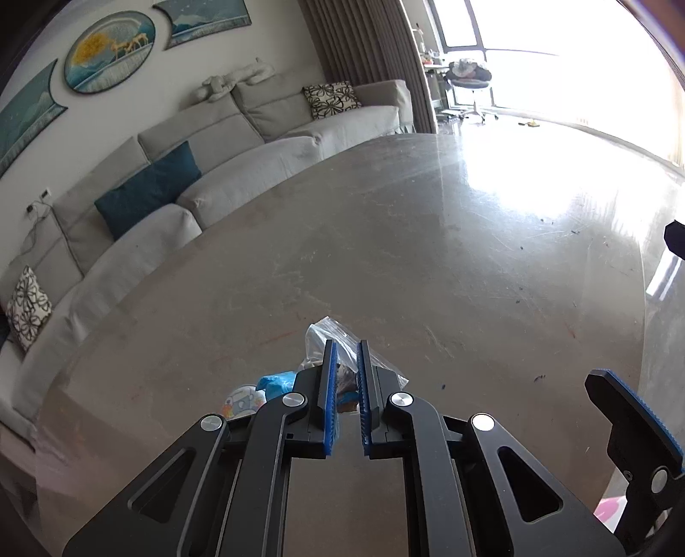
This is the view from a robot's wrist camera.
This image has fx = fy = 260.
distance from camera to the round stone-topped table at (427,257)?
247 mm from the camera.
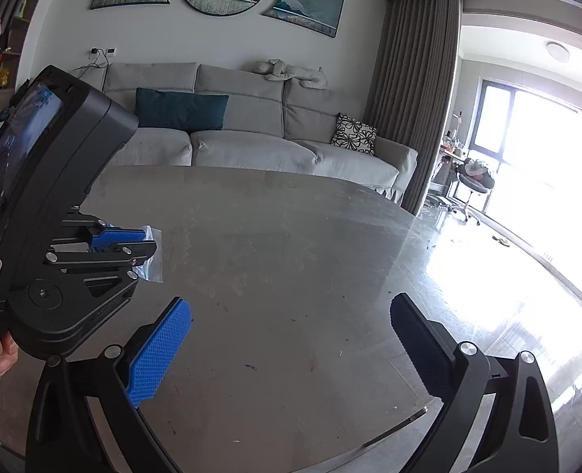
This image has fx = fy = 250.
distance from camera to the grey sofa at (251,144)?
1257 mm from the camera.
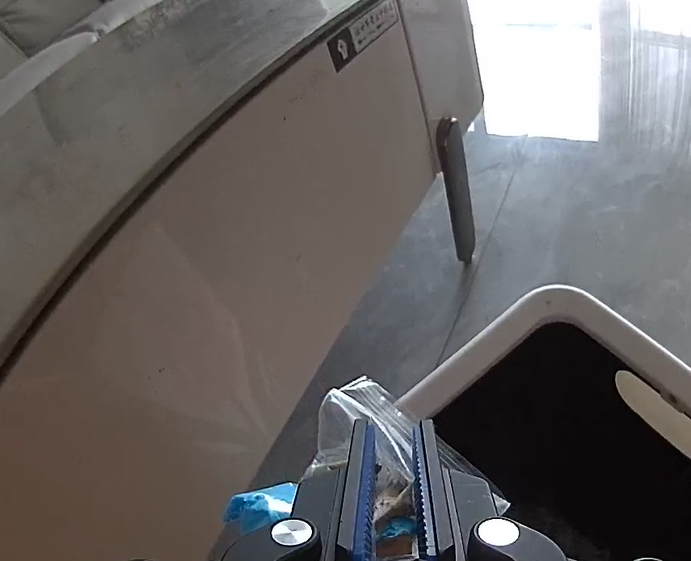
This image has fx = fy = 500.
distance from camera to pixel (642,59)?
991 mm from the camera.
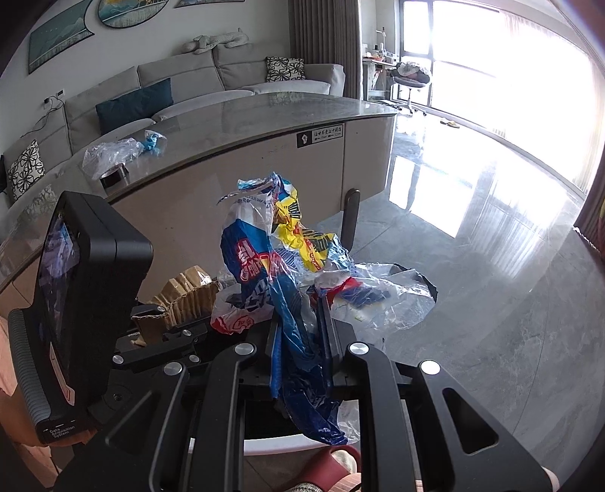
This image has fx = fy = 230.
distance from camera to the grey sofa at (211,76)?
1540 mm from the camera.
